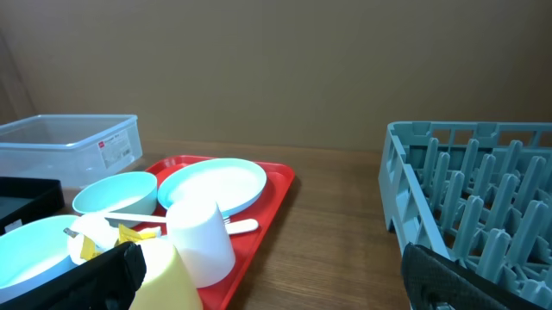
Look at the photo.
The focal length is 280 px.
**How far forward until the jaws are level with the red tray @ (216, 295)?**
About 13.8 centimeters.

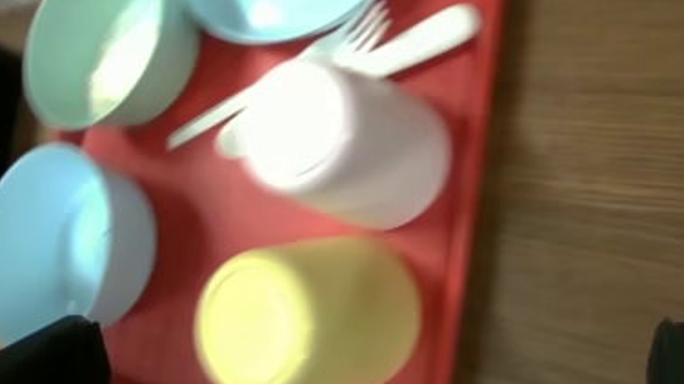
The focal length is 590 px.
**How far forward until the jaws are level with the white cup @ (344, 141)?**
About 13.0 centimeters.

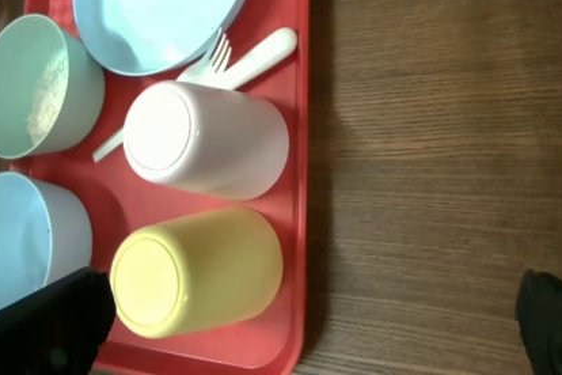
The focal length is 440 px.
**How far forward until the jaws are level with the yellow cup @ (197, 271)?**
About 10.1 centimeters.

